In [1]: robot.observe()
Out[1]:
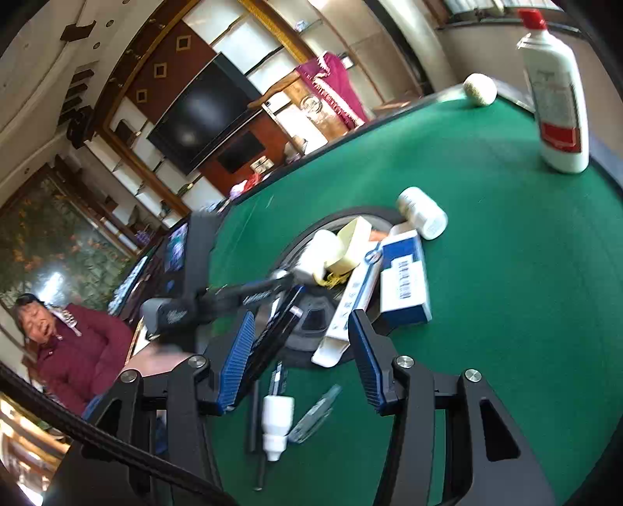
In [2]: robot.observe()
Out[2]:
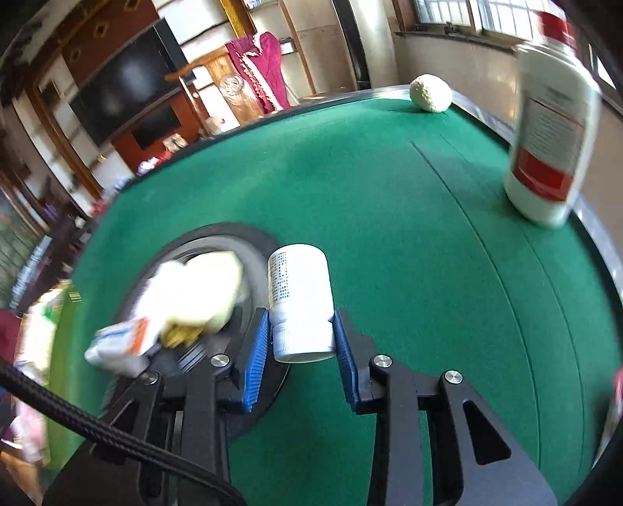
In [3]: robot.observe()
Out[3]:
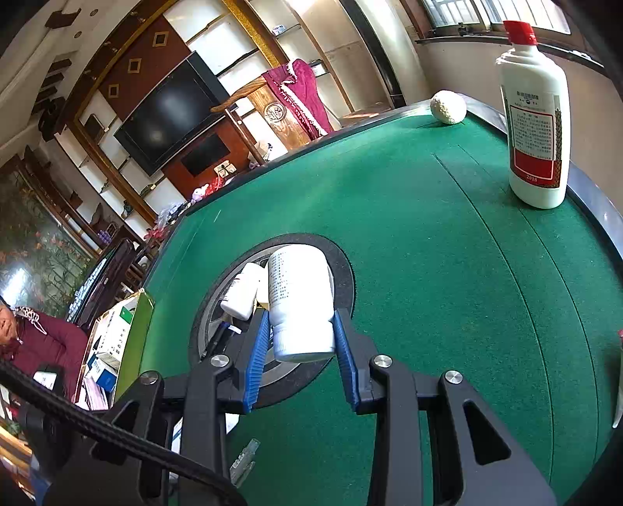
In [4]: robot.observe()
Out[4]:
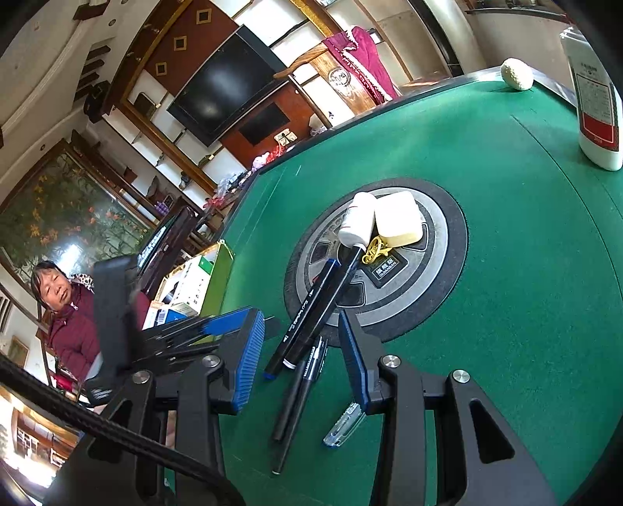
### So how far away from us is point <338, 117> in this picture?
1745 millimetres

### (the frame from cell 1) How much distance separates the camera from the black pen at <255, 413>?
200 millimetres

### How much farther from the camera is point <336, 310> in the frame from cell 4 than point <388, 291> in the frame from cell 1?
57 millimetres

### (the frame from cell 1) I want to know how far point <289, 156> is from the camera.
1918 millimetres

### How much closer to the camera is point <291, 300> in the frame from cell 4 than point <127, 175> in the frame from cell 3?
1790 millimetres

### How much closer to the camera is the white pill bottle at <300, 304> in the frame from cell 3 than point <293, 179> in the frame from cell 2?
156 millimetres

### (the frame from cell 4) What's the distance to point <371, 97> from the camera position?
863 millimetres

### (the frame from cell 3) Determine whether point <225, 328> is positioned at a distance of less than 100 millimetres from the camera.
No

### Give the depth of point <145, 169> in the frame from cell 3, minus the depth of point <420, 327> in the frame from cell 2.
1835 millimetres

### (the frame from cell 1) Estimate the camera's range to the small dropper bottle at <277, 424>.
165 millimetres

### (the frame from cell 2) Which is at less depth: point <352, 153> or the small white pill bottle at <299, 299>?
The small white pill bottle at <299, 299>

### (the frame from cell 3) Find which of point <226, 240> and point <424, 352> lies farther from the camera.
Point <226, 240>

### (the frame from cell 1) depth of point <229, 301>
188 millimetres

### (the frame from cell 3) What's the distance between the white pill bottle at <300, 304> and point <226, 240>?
341 millimetres

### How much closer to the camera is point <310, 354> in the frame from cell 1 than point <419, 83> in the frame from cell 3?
918 millimetres

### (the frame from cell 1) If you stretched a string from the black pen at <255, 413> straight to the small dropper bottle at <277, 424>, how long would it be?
45 millimetres

